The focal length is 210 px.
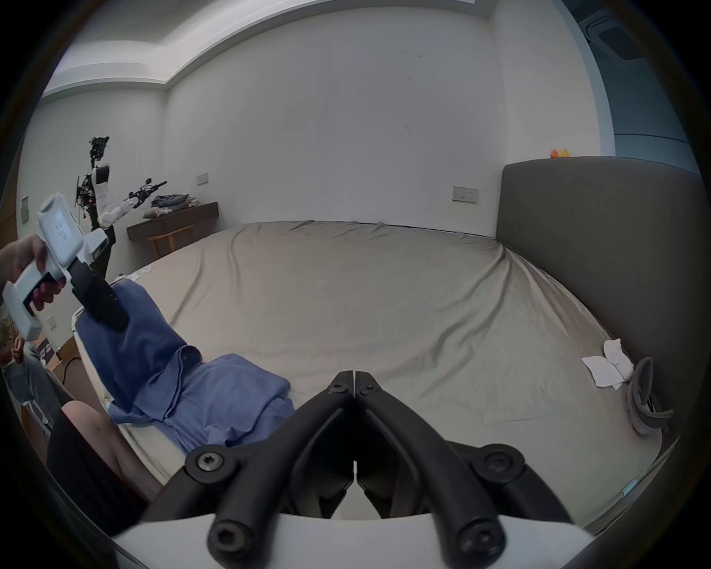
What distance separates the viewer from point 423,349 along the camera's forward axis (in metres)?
0.354

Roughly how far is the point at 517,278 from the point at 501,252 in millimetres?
343

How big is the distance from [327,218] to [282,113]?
35.24 inches

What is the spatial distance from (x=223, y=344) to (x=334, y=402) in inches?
15.08

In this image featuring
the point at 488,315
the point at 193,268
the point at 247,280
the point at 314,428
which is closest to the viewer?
the point at 314,428

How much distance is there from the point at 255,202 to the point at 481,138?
1723 millimetres

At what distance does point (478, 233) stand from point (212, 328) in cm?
152.9

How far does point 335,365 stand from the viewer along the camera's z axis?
32.7cm

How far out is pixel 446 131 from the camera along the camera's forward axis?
1020 mm

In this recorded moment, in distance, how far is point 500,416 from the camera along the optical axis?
0.213 meters

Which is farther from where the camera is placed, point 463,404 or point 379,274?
point 379,274

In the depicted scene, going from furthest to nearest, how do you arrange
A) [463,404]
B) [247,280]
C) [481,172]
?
[481,172] → [247,280] → [463,404]

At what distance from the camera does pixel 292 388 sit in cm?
28.3

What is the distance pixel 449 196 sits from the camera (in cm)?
121.1

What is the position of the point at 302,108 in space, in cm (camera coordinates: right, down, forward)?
(-37.2, -124.3, 110.8)

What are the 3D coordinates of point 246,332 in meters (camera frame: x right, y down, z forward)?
(-0.226, 0.099, 0.392)

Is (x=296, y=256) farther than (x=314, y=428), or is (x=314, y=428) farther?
(x=296, y=256)

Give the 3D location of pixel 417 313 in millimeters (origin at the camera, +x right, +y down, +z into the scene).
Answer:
(139, 65, 455)

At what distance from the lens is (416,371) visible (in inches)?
12.23

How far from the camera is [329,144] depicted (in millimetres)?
1211

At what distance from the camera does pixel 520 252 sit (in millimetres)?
875

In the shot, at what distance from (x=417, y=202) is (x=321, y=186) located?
66.1 centimetres

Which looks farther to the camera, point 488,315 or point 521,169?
point 521,169
